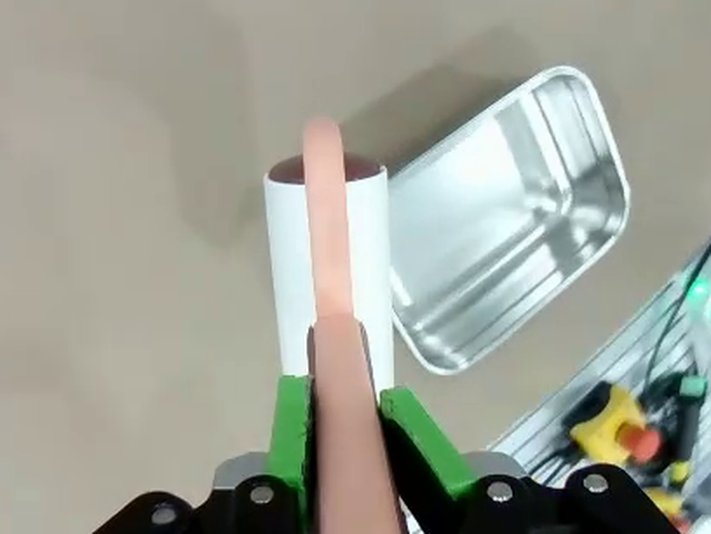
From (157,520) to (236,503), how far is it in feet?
0.05

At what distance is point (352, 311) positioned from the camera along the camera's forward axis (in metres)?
0.18

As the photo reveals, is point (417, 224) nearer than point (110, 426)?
No

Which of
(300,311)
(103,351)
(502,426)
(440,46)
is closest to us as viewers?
(300,311)

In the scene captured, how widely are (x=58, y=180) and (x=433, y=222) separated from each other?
0.762ft

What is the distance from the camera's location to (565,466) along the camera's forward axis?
713 mm

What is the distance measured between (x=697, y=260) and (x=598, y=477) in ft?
2.44

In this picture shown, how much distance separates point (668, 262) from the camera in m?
0.51

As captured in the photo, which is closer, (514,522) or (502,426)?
(514,522)

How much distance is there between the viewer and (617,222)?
406 mm

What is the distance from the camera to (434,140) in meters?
0.40

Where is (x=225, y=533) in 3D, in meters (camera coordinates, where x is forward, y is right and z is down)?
(0.104, -0.023, 0.047)

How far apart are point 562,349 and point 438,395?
0.376ft

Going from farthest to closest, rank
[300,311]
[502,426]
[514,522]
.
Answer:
[502,426] → [300,311] → [514,522]

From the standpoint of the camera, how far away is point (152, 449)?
371 millimetres

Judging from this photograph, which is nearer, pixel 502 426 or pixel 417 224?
pixel 417 224

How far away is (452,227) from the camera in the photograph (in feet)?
1.37

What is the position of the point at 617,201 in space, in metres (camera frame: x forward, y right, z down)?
(0.405, 0.179, -0.043)

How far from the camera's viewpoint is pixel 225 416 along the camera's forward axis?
1.263 feet

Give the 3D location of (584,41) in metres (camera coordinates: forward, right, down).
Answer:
(0.425, 0.169, -0.165)

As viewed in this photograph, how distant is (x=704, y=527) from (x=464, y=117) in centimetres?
85.3

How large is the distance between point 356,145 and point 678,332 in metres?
0.60

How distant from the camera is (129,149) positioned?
0.33 meters
